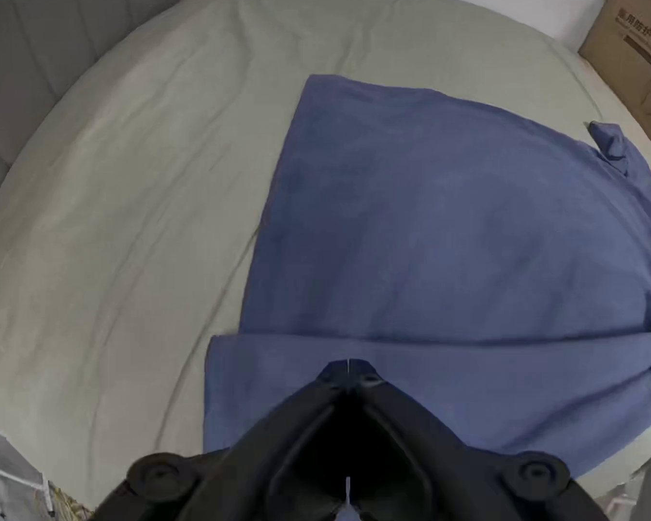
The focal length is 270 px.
[request] Going by depth from the camera, is the surface at (326, 297) the nearer one relative to the surface at (564, 171)?
[reply] Yes
[request] Estimate the distance that separates the surface at (326, 297) and the surface at (125, 104).
[reply] The real-world distance between the surface at (326, 297) and the surface at (125, 104) is approximately 0.349 m.
[request] Report the point-to-point distance between the surface at (224, 236) and the surface at (394, 132).
[reply] Between the surface at (224, 236) and the surface at (394, 132), the distance is 0.172 m.
[request] Along the viewing direction, how far away is the surface at (454, 116)?
[reply] The range from the camera to the surface at (454, 116) is 0.243 m.
[request] Give me the range from the camera to the surface at (394, 132).
[reply] The camera sees the surface at (394, 132) at a depth of 0.227 m.
[request] How far away from the viewer does the surface at (125, 104) sit?
[reply] The z-distance from the camera to the surface at (125, 104) is 0.255 m.
[request] Work out how far the surface at (224, 236) is from the camera's viewpoint.
[reply] The surface at (224, 236) sits 0.185 m from the camera.
[request] the depth at the surface at (399, 233)?
[reply] The scene depth at the surface at (399, 233) is 0.190 m.
